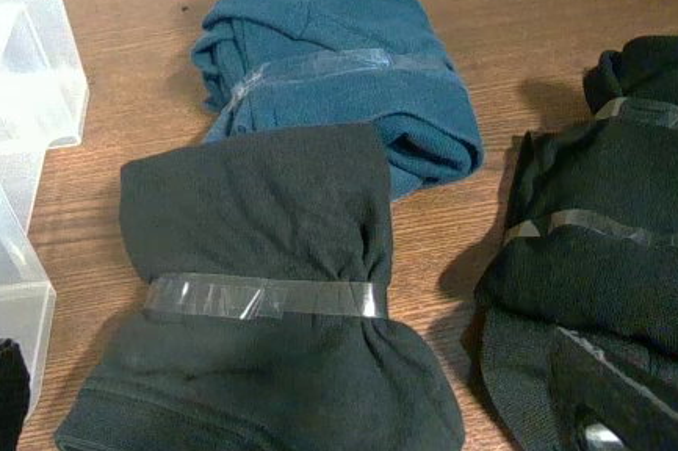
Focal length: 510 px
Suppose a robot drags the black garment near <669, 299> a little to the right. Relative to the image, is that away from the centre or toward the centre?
away from the centre
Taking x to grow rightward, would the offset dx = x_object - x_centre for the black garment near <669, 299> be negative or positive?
positive
